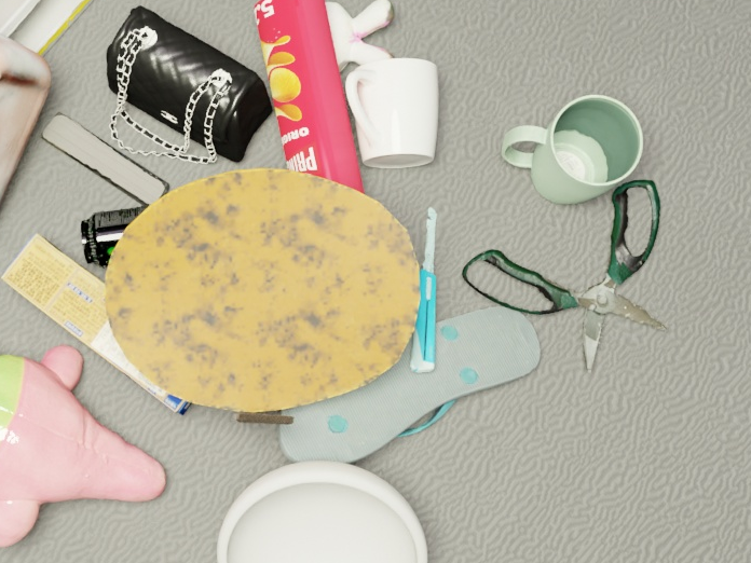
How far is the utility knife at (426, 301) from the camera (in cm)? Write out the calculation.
Opposite edges: (427, 208), (423, 373)
Real size parallel to the image plane ~ 15.4 cm
Size in the image = sqrt((427 - 423)**2 + (373 - 208)**2) = 165 px
Focal length ~ 990 px
Depth = focal length * real size / size in the image = 990 * 15.4 / 165 = 92.4 cm
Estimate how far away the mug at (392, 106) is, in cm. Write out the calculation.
Opposite edges: (392, 58), (392, 168)
Real size parallel to the image plane ~ 10.3 cm
Size in the image = 168 - 58 = 110 px
Depth = focal length * real size / size in the image = 990 * 10.3 / 110 = 92.7 cm
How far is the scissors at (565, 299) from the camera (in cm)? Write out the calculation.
Opposite edges: (462, 279), (656, 185)
Real size parallel to the image plane ~ 20.4 cm
Size in the image = sqrt((656 - 462)**2 + (279 - 185)**2) = 216 px
Depth = focal length * real size / size in the image = 990 * 20.4 / 216 = 93.5 cm
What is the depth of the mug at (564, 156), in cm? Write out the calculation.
Opposite edges: (510, 165), (630, 109)
Real size parallel to the image plane ~ 12.3 cm
Size in the image = sqrt((630 - 510)**2 + (165 - 109)**2) = 132 px
Depth = focal length * real size / size in the image = 990 * 12.3 / 132 = 92.2 cm
